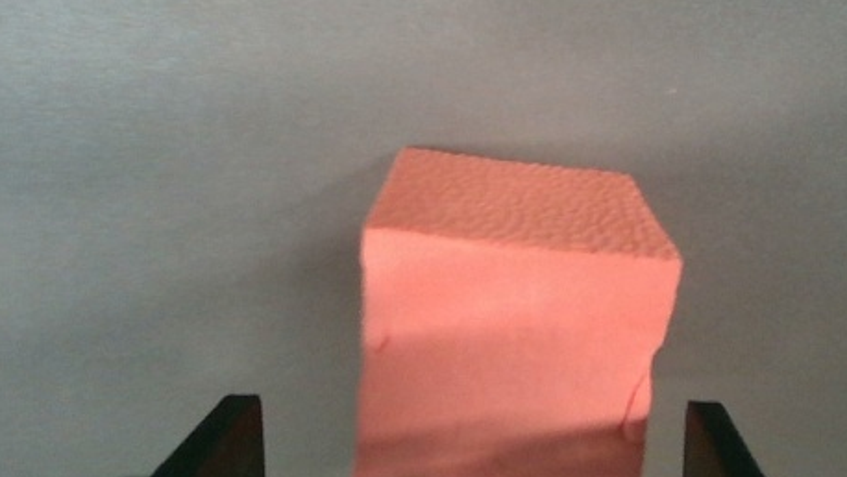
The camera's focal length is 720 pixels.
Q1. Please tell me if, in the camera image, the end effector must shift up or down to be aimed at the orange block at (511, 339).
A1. up

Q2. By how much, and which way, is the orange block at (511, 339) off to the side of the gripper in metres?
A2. right: 0.01 m

